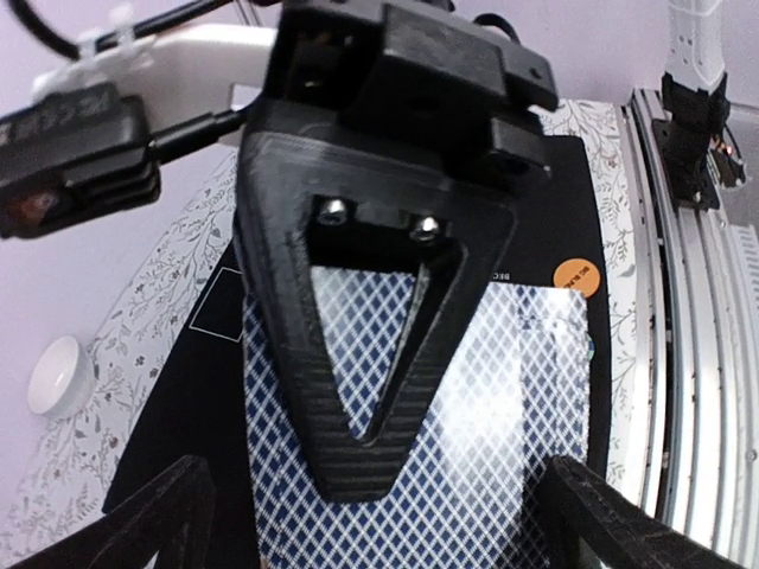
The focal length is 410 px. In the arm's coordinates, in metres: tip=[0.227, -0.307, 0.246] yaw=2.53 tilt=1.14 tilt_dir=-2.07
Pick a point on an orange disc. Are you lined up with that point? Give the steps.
Orange disc: pixel (575, 273)
Spot straight below the gripper: (377, 483)
Offset right in the picture ≈ 0.151 m
Offset up in the picture ≈ 0.226 m
Picture right, in the arm's axes = (cos(yaw), sin(yaw)) = (cos(2.53), sin(2.53)) = (-0.819, 0.574)
Picture up, in the arm's axes = (-sin(yaw), cos(yaw)) = (-0.574, -0.819)
Move = offset right × picture right + offset up × picture up = 0.151 × (-0.819, 0.574) + 0.226 × (-0.574, -0.819) = (-0.253, -0.098) m
Goal = tip + move = (0.227, -0.307) + (-0.253, -0.098) = (-0.026, -0.405) m
Length of the move = √((-0.253)² + (-0.098)²) = 0.271 m
Lined up (within 0.02 m)? 0.271 ≥ 0.02, so no
